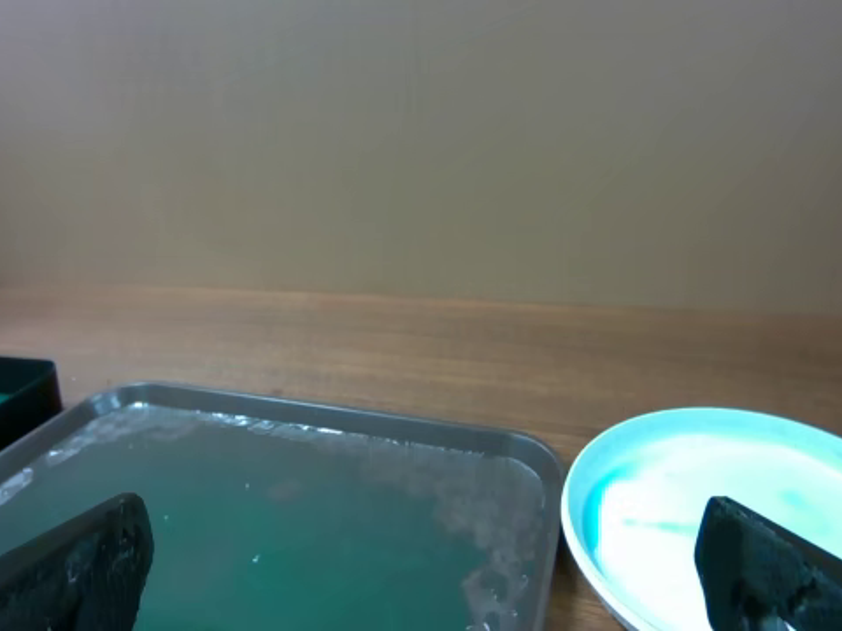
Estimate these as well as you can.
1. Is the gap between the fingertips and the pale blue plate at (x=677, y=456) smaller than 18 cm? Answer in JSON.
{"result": false}
